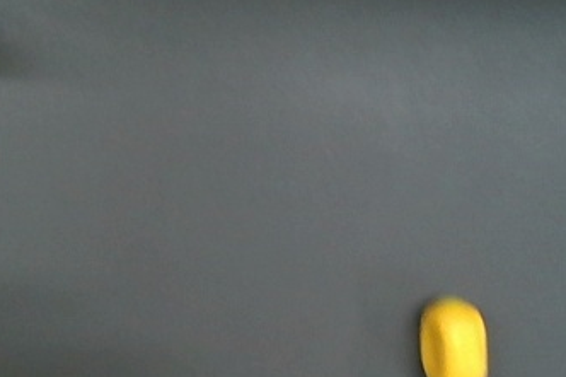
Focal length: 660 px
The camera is 531 mm above the table.
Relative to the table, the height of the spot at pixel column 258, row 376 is 0 mm.
